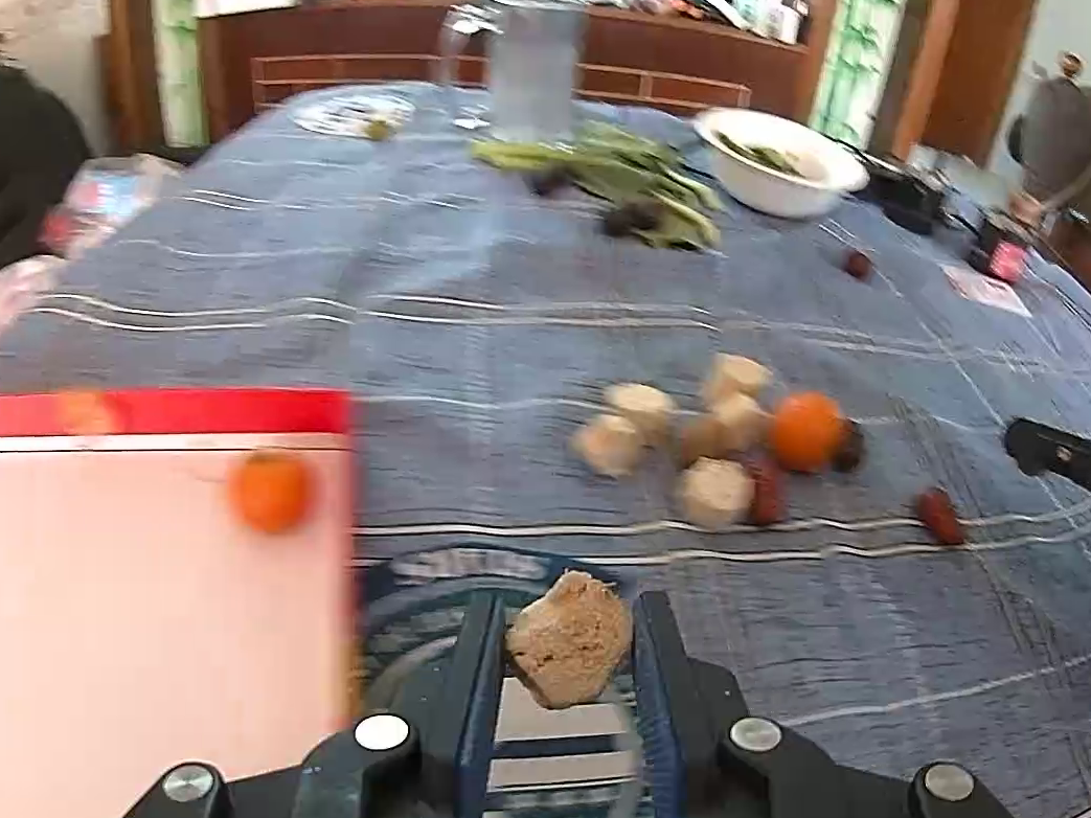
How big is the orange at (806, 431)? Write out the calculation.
Real size ≈ 3.4 cm
Edge pixels: (806, 392), (806, 471)
Size in pixels = 471 - 392 = 79 px
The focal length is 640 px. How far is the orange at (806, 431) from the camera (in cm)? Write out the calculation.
Depth = focal length × real size / size in pixels = 640 × 3.4 / 79 = 27.5 cm
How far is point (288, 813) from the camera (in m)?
0.066
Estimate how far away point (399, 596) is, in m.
0.212
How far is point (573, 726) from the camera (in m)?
0.186
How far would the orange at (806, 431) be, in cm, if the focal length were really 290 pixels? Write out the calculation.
Depth = focal length × real size / size in pixels = 290 × 3.4 / 79 = 12.5 cm
